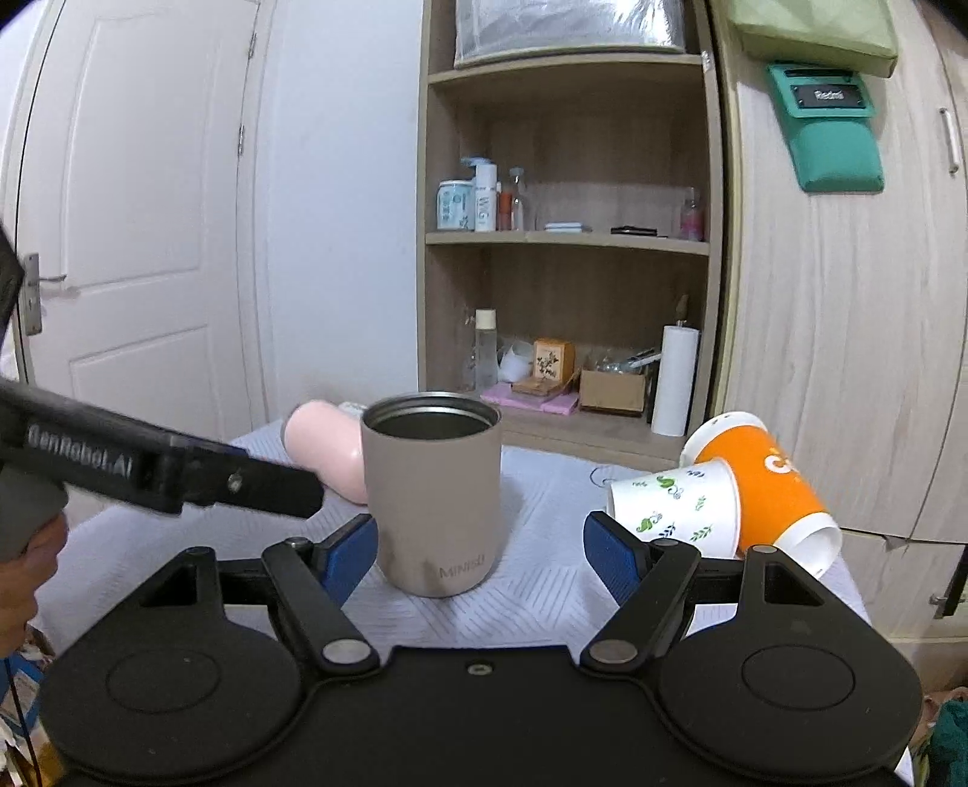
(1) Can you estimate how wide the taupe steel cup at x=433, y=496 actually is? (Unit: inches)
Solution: 2.9
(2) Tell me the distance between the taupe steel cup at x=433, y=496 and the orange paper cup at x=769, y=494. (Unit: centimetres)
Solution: 21.8
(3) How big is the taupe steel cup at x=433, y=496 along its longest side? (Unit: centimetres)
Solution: 12.0
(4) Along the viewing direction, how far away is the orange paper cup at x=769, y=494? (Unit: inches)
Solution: 10.0
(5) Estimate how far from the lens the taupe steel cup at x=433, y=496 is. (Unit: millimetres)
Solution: 221
